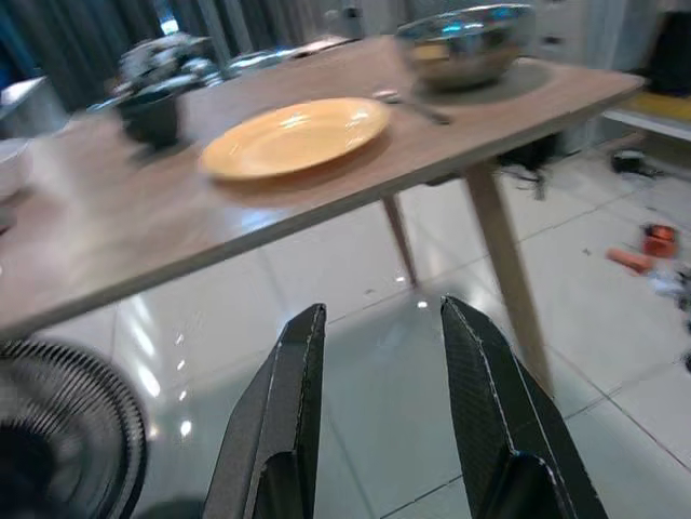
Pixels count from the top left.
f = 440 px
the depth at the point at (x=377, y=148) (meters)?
0.432 meters

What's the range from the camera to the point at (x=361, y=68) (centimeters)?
72.5 centimeters

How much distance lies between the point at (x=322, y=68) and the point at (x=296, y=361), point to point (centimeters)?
78.9 centimeters

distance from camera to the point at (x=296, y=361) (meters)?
0.083 meters

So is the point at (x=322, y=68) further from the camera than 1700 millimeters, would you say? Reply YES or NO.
NO

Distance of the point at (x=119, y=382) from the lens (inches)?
24.1 inches

